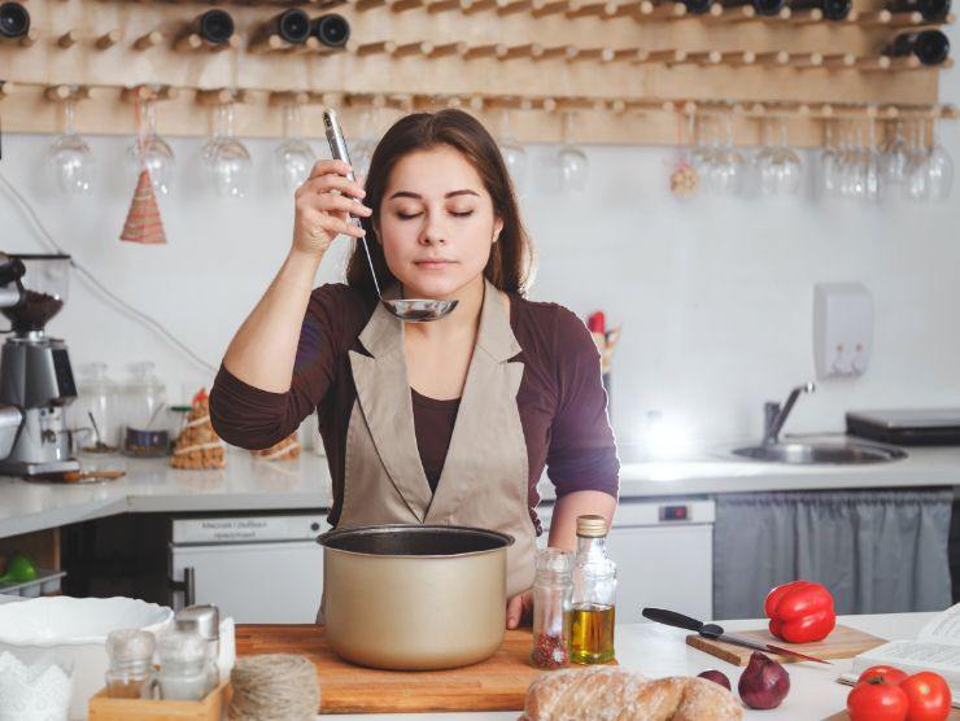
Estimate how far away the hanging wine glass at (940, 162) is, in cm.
369.3
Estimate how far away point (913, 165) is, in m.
3.715
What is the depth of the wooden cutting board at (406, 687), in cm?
145.5
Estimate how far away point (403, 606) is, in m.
1.462
